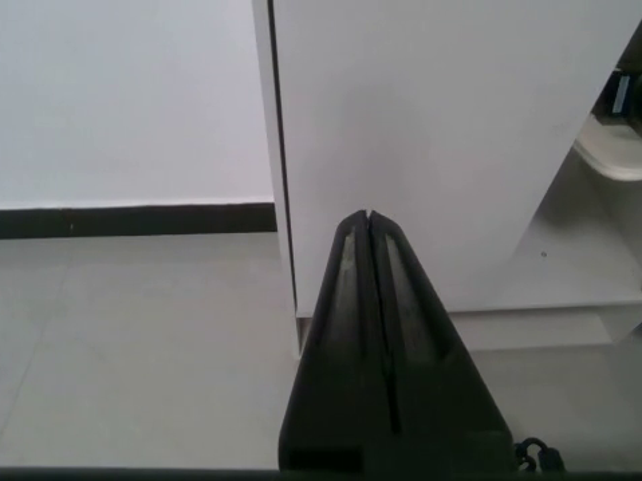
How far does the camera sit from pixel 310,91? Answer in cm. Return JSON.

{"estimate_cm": 27.2}

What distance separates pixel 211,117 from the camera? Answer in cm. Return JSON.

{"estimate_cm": 55.0}

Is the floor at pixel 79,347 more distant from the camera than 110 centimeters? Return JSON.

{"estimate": false}

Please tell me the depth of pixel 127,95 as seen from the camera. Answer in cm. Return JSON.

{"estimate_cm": 52.8}

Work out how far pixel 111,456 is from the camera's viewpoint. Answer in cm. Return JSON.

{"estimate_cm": 51.5}

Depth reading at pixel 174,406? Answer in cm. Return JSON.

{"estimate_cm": 54.9}

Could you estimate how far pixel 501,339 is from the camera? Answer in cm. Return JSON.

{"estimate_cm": 60.0}

